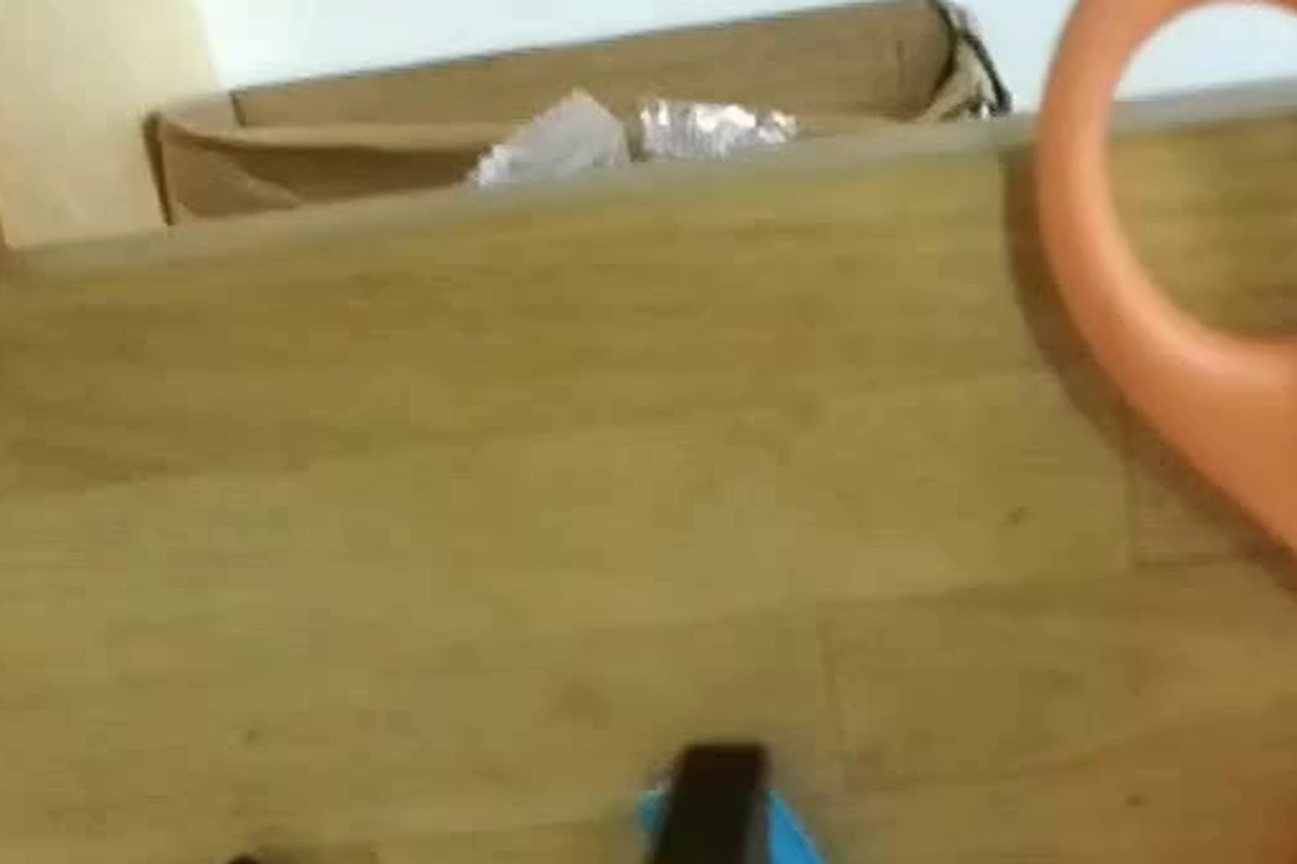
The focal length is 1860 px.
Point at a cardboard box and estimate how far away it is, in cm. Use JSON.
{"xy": [867, 67], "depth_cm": 35.8}
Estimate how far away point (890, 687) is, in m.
0.20
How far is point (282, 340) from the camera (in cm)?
19.2
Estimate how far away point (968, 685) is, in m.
0.20
